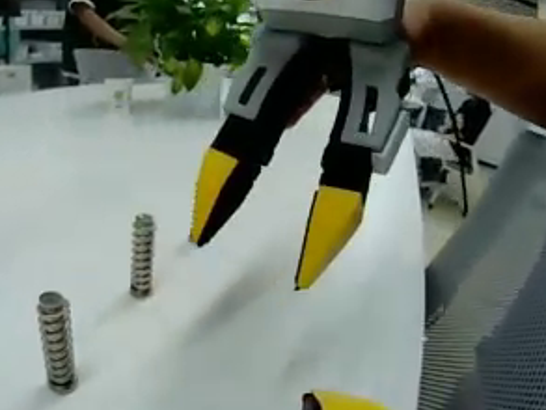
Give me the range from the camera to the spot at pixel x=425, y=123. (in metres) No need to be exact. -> 3.95
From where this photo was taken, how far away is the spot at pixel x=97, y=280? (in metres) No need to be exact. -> 0.26
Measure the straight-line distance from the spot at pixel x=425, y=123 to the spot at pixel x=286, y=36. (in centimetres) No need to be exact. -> 416
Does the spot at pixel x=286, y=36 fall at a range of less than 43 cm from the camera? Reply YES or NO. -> YES
